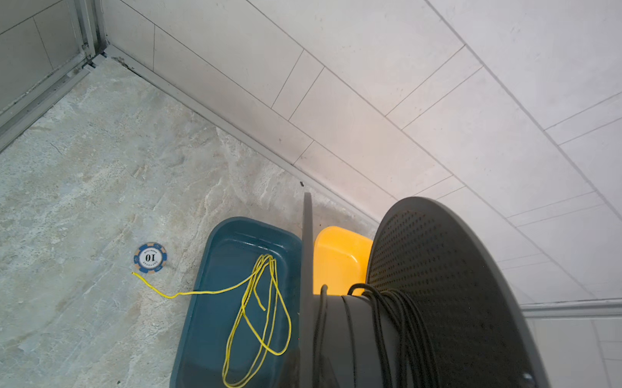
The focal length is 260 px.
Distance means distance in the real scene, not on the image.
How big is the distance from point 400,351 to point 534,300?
2.891ft

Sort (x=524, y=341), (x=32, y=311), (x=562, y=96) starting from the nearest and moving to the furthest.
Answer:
(x=524, y=341), (x=32, y=311), (x=562, y=96)

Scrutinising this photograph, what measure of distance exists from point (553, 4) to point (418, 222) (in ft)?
1.037

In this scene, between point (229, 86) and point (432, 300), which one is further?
point (229, 86)

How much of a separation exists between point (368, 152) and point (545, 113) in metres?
0.248

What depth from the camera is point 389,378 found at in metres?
0.113

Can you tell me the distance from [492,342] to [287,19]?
1.306ft

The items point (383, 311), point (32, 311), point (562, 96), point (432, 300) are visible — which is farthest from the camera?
point (562, 96)

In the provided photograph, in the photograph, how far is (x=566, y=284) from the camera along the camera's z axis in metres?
0.644

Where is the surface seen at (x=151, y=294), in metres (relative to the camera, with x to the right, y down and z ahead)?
(-0.217, 0.128, 0.331)

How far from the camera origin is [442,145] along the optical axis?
1.476 feet

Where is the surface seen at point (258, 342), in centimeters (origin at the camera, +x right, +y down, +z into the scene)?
(-8.0, 21.3, 37.3)

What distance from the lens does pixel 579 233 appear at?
1.687 ft

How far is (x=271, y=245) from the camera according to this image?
1.417 feet

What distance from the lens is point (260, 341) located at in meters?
0.354

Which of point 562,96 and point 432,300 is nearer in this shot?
point 432,300

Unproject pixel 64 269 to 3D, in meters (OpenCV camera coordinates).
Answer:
(-0.302, 0.086, 0.296)

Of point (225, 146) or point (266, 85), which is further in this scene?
point (225, 146)

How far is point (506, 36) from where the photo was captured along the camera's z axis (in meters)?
0.321

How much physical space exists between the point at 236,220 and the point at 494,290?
328mm

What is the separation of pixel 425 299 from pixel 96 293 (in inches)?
14.85

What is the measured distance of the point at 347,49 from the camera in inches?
14.72

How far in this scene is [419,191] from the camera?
0.544 metres
